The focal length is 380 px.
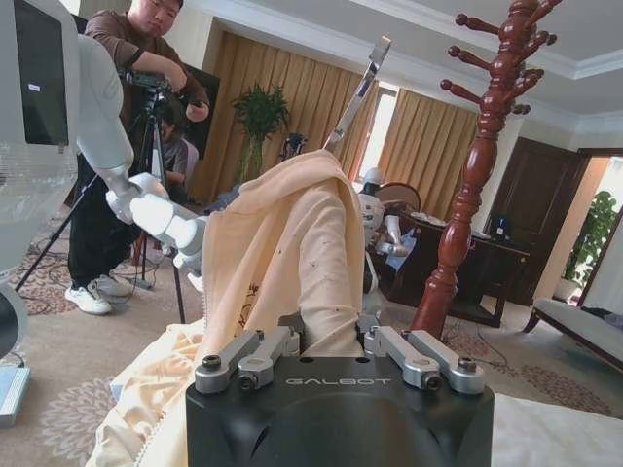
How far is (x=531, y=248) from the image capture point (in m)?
4.904

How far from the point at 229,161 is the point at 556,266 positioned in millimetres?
4576

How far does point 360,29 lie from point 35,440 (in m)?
4.171

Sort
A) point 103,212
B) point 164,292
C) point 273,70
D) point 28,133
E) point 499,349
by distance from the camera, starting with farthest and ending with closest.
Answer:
point 273,70, point 499,349, point 164,292, point 103,212, point 28,133

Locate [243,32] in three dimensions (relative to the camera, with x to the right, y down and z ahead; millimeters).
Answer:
(-739, -2396, 4456)

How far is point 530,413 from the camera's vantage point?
93.1cm

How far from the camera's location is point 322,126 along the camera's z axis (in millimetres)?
4922

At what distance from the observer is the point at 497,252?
370.3cm

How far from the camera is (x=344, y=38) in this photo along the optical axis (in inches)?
167.38

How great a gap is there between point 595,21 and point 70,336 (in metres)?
4.026

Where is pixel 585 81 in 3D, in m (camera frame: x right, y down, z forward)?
(2.689, -1.493, 3.637)

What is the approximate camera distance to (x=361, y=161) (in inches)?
202.11

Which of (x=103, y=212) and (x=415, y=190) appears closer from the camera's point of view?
(x=103, y=212)

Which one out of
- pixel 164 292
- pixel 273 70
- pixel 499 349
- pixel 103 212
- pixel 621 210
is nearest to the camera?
pixel 103 212

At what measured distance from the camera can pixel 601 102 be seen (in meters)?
4.087

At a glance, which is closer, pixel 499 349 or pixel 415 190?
pixel 499 349

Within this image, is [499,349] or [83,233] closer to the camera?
[83,233]

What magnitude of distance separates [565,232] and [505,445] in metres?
5.183

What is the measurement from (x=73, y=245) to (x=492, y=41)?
12.384 ft

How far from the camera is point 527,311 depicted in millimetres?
4710

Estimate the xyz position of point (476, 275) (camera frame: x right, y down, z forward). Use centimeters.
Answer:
(172.3, 40.6, 385.1)

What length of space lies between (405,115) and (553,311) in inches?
116.22

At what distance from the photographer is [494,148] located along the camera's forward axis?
1038mm
